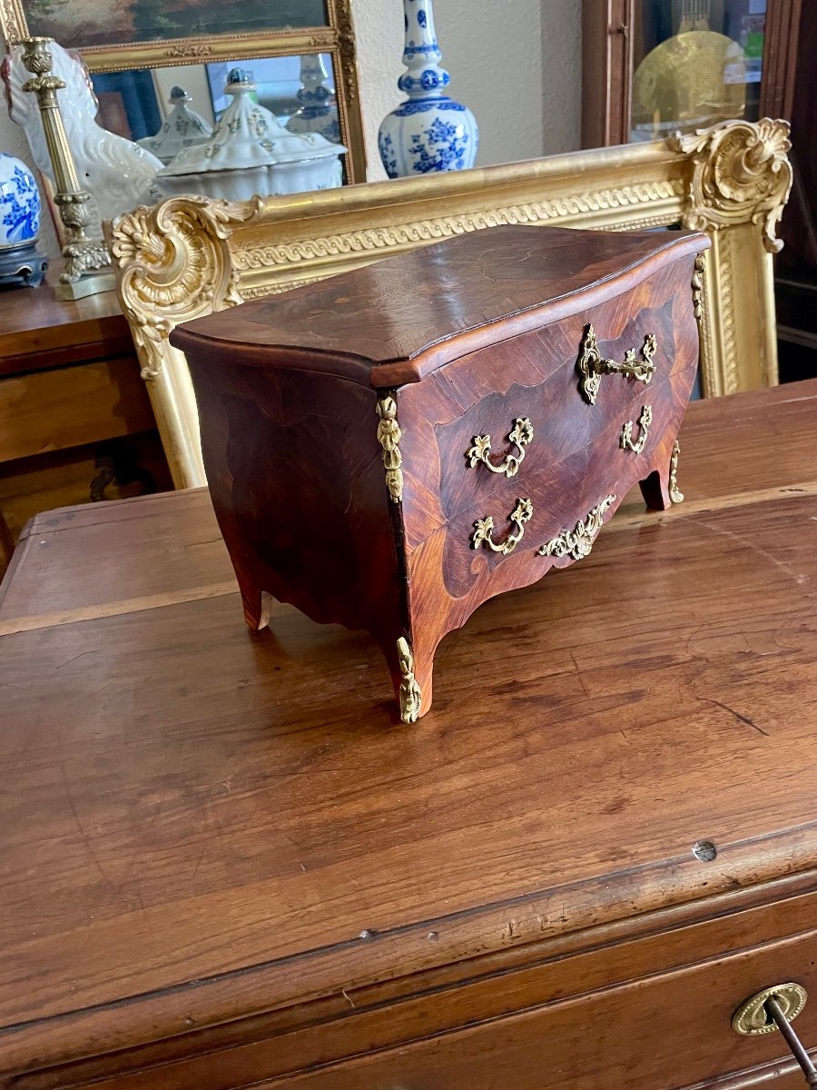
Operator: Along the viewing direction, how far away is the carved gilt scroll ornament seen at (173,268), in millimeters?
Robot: 1172
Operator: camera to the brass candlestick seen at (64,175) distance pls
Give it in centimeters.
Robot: 125.9
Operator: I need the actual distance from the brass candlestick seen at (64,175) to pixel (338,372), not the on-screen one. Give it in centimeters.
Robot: 65.0
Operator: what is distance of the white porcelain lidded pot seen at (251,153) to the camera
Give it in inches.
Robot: 50.4
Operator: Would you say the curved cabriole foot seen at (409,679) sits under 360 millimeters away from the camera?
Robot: No.
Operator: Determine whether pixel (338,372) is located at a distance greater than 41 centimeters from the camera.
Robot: Yes.
